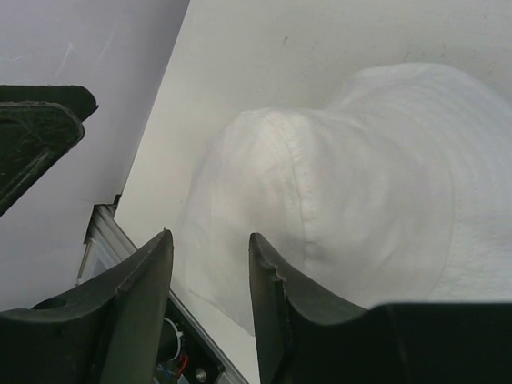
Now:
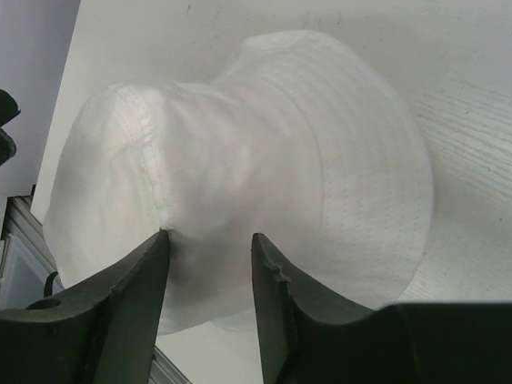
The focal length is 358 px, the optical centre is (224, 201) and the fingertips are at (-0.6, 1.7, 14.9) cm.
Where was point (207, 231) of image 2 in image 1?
[347, 245]
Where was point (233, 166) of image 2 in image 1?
[373, 188]
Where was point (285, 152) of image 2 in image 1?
[418, 177]
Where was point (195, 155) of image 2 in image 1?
[341, 175]
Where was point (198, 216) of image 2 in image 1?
[341, 230]
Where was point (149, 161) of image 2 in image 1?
[300, 178]
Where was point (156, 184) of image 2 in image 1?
[305, 199]
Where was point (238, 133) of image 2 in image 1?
[376, 157]
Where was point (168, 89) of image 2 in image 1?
[310, 116]
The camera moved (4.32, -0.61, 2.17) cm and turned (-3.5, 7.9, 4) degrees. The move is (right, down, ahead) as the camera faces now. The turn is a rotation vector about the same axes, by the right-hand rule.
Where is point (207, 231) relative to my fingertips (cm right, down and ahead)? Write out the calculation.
Match in image 1: (347, 245)
Lens distortion: small
Without the rotation = (347, 245) rotated by (3.5, -7.9, -4) degrees = (295, 215)
Parallax in x = 295 - 207 = 88 px
Pixels from centre = 295 - 224 = 71 px
Depth = (focal length · move right - pixels from centre · move ahead) / parallax = (358 · 4.32 - 71 · 2.17) / 88 = (1546.56 - 154.07) / 88 = 1392.49 / 88 = 15.8 cm
Right of the camera = (x - centre x) · depth / focal length = (207 - 224) · 15.8 / 358 = -0.8 cm
Down from the camera = (y - centre y) · depth / focal length = (231 - 201) · 15.8 / 358 = 1.3 cm
Offset = (right, down, depth) - fingertips = (-0.8, 1.3, 15.8) - (-0.6, 1.7, 14.9) = (-0.2, -0.4, 0.9) cm
Is that point where the fingertips would close? maybe
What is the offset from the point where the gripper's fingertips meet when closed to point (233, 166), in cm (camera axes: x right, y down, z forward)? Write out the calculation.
Match in image 1: (373, 188)
Lens distortion: small
Without the rotation = (373, 188) rotated by (3.5, -7.9, -4) degrees = (317, 159)
Parallax in x = 317 - 233 = 84 px
Pixels from centre = 317 - 224 = 93 px
Depth = (focal length · move right - pixels from centre · move ahead) / parallax = (358 · 4.32 - 93 · 2.17) / 84 = (1546.56 - 201.81) / 84 = 1344.75 / 84 = 16.0 cm
Right of the camera = (x - centre x) · depth / focal length = (233 - 224) · 16.0 / 358 = 0.4 cm
Down from the camera = (y - centre y) · depth / focal length = (166 - 201) · 16.0 / 358 = -1.6 cm
Offset = (right, down, depth) - fingertips = (0.4, -1.6, 16.0) - (-0.6, 1.7, 14.9) = (1.0, -3.3, 1.1) cm
Is that point where the fingertips would close? no
